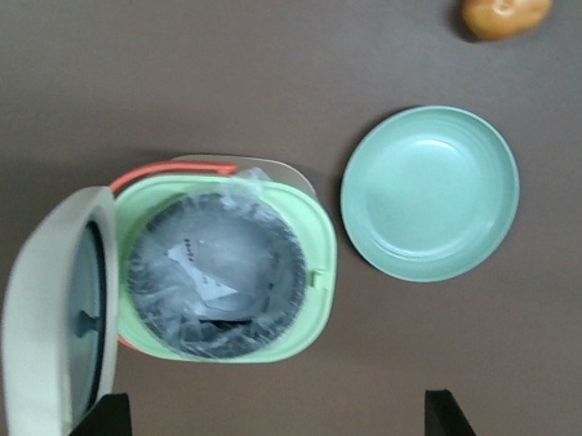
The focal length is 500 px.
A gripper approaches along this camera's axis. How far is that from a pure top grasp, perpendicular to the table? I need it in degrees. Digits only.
16
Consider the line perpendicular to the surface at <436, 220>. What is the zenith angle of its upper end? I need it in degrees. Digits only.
1
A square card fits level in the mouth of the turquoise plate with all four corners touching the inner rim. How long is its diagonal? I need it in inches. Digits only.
7
